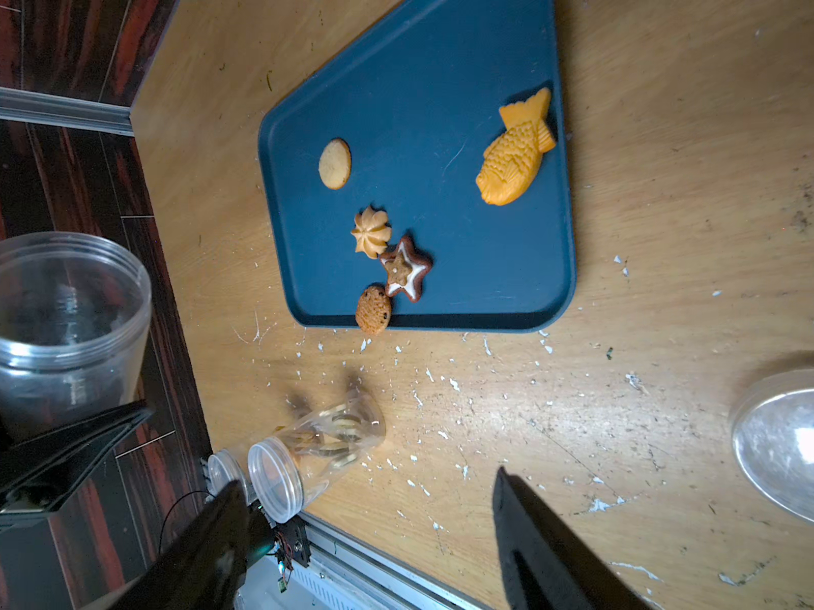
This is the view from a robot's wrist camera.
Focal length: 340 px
- With the camera looking straight north, which compass direction, east or west, leads from the chip round at column 372, row 311 toward the orange fish?
a) west
b) east
- b
- Is the orange fish inside a full-height crop that spans from the image's left edge to the gripper?
a) yes
b) no
- b
- Treating the picture as a map oriented with north at the top, which is further south: the plain round at column 335, row 164 or the brown star?
a) the plain round
b) the brown star
- b
- Suppose a sound pulse were emitted from the camera. Which would it hit sooner, the chip round at column 372, row 311 or the orange fish?
a) the orange fish
b) the chip round
- a
- If a sensor reports each object's distance from the lens in meters, which reading would be lower, the chip round at column 372, row 311 or the orange fish?
a) the orange fish
b) the chip round
- a
